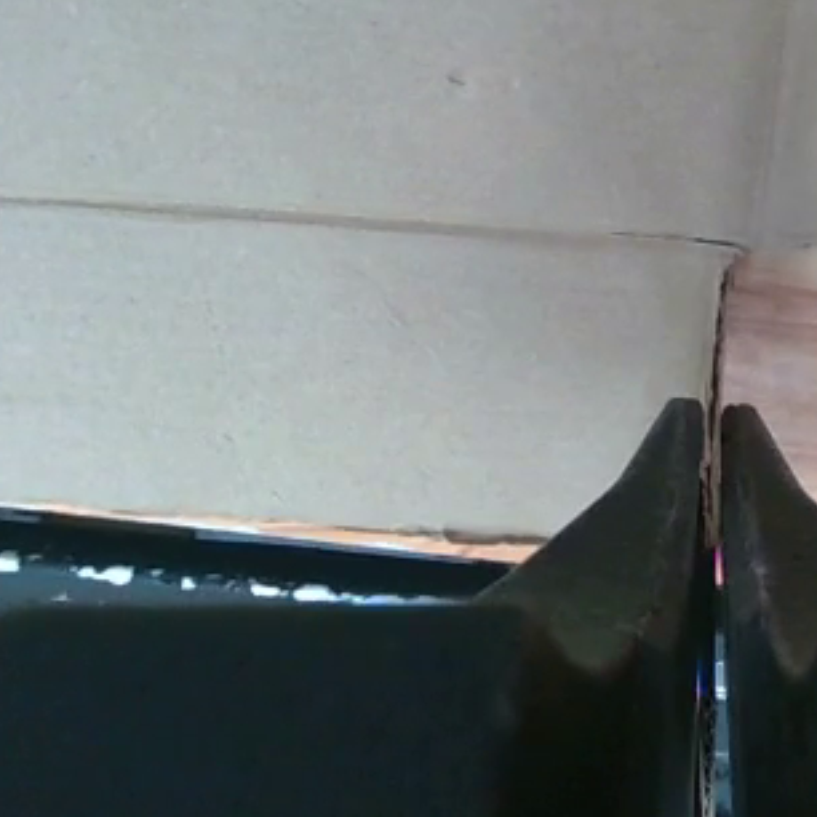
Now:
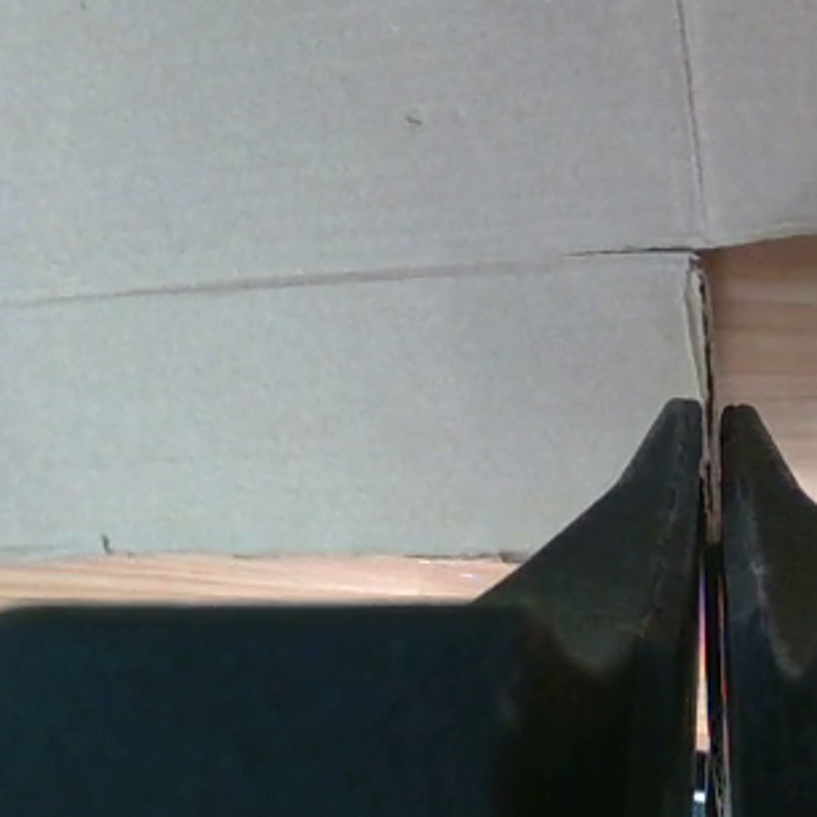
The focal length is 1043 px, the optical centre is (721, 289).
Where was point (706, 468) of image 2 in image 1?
on the gripper
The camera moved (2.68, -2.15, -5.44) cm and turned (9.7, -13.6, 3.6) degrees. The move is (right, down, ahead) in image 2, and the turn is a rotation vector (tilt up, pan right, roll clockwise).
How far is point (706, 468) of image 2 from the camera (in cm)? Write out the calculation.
Match in image 1: it moves with the camera, so can't triangulate
Depth by eye ≈ 11.9 cm
